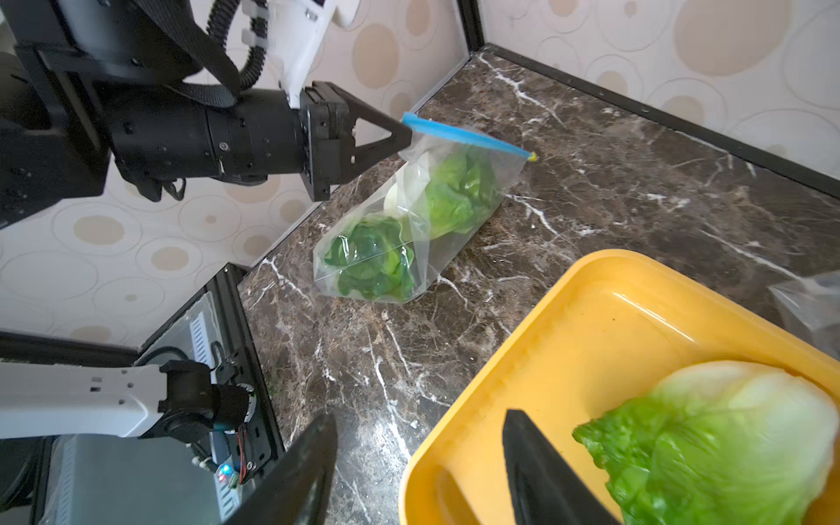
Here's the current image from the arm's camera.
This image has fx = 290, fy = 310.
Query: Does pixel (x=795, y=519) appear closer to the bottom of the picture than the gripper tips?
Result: yes
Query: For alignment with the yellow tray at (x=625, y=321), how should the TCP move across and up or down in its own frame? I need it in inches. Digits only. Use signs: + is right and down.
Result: [9.3, 4.8]
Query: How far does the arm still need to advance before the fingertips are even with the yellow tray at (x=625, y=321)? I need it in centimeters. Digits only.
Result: 21.2
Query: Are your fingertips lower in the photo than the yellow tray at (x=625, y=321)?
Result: yes
